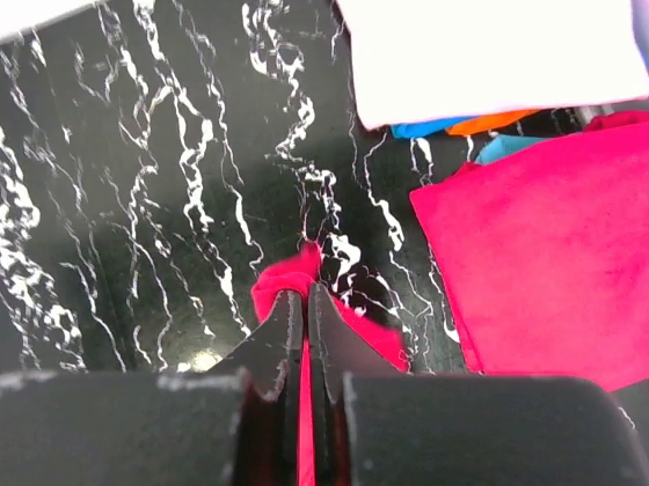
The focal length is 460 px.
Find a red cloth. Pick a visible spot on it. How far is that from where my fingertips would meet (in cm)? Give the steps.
Where the fingertips would meet: pixel (305, 294), depth ≈ 14.9 cm
Red cloth: pixel (552, 238), depth ≈ 38.5 cm
Forward = object depth − fingertip depth = 38.5 − 14.9 = 23.6 cm
Right of the fingertips ≈ 20.8 cm
Down from the fingertips ≈ -1.6 cm
Distance = √(forward² + right² + down²) = √(23.6² + 20.8² + (-1.6)²) = 31.5 cm
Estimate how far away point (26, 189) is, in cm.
49.7
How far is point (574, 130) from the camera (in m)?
0.445
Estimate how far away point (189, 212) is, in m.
0.477
